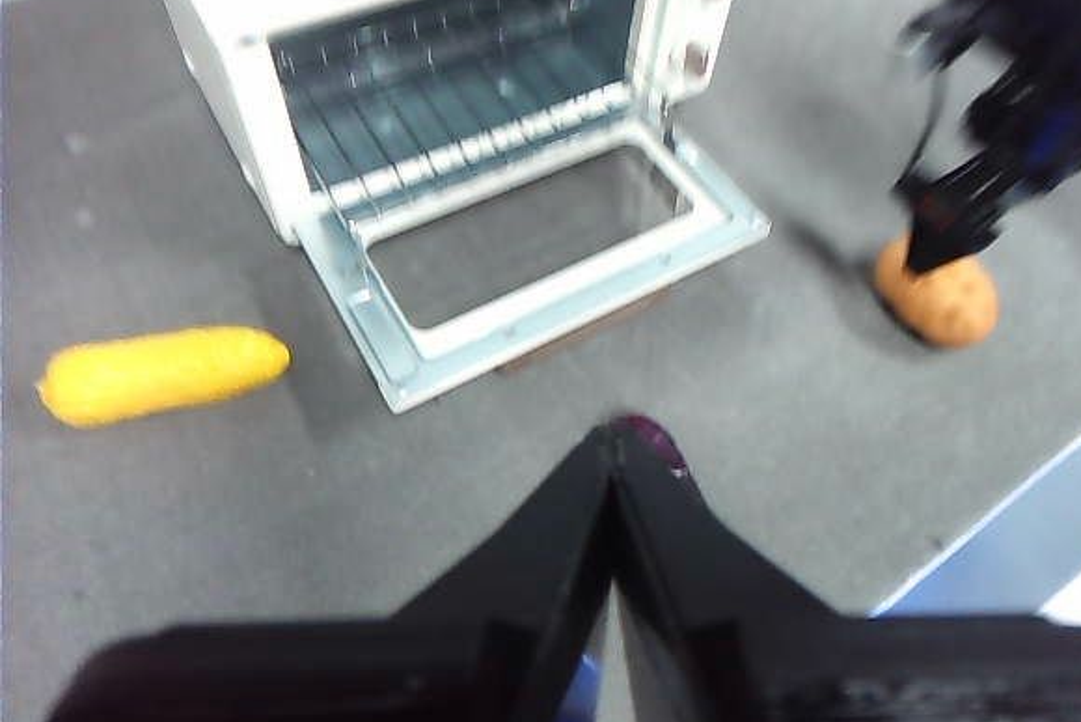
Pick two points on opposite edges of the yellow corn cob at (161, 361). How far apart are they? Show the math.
True size ≈ 4.5 cm
Endpoints: (156, 334), (171, 407)
Apparent size = sqrt((171 - 156)^2 + (407 - 334)^2) = 75 px
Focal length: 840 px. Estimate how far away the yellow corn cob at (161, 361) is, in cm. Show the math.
Depth = focal length * true size / apparent size = 840 * 4.5 / 75 = 50.4 cm
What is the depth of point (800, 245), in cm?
65.7
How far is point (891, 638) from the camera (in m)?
0.055
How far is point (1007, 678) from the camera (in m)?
0.052
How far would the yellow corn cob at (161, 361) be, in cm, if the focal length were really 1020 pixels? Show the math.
Depth = focal length * true size / apparent size = 1020 * 4.5 / 75 = 61.2 cm
